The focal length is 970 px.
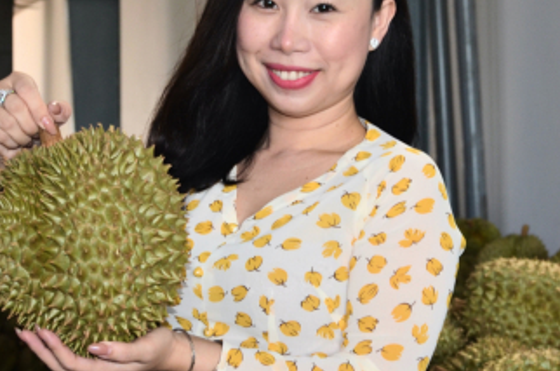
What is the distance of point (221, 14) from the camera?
1.65m

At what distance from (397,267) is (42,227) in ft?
1.69

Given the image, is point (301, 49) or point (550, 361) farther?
point (550, 361)

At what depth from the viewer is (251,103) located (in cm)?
182

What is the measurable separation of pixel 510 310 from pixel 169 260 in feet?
3.85

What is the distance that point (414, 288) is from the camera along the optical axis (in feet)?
4.71

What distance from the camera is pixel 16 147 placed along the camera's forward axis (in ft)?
5.25

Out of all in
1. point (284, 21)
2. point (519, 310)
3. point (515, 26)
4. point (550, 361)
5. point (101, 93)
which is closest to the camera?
point (284, 21)

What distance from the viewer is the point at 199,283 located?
63.8 inches

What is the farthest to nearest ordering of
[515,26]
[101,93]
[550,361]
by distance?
1. [101,93]
2. [515,26]
3. [550,361]

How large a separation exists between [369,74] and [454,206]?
159 inches

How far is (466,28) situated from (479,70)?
251 millimetres

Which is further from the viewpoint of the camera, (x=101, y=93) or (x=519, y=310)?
(x=101, y=93)

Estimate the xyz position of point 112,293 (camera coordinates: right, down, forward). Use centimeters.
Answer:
(-23, 15, 136)

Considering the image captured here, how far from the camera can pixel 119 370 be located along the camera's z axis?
51.4 inches

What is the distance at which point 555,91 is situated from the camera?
5.13 m

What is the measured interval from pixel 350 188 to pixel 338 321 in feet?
0.69

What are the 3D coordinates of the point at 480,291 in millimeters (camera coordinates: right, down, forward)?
(500, 263, 2437)

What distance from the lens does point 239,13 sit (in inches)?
63.6

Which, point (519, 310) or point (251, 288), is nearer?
point (251, 288)

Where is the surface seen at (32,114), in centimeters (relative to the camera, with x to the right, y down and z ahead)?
(-39, -11, 154)

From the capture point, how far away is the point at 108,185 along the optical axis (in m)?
1.41

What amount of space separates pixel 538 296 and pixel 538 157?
10.2ft
